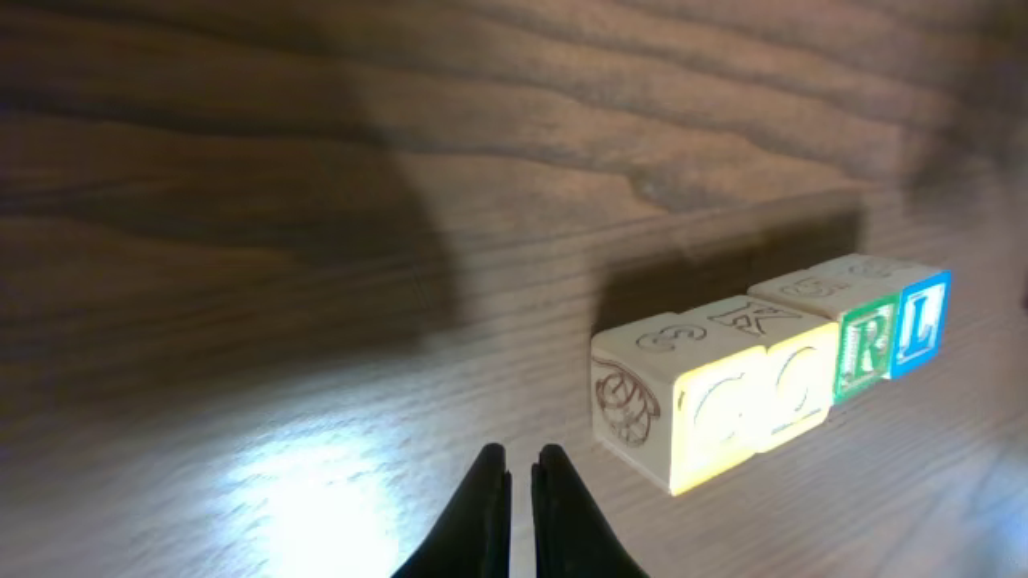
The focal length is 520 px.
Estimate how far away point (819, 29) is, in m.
0.153
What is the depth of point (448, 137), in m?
0.105
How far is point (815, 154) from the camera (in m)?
0.165
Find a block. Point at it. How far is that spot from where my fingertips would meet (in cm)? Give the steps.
Where the fingertips would meet: pixel (512, 474), depth ≈ 9.5 cm
Block: pixel (855, 304), depth ≈ 14.3 cm
Forward = object depth - fingertip depth = 14.3 - 9.5 = 4.8 cm
Right of the fingertips ≈ 9.4 cm
Down from the fingertips ≈ -3.0 cm
Distance = √(forward² + right² + down²) = √(4.8² + 9.4² + (-3.0)²) = 11.0 cm
